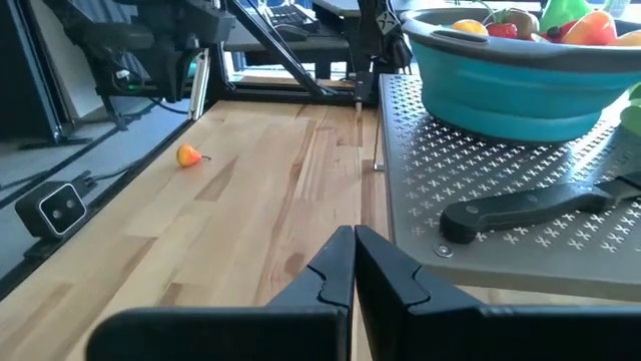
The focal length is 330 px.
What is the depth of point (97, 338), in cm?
3.5
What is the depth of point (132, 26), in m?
0.34
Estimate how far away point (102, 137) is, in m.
2.37
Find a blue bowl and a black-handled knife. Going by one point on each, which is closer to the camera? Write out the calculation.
Blue bowl: pixel (519, 90), depth ~ 20.5 cm
Black-handled knife: pixel (526, 209), depth ~ 16.7 cm
Depths: 16.7 < 20.5
Closer: black-handled knife
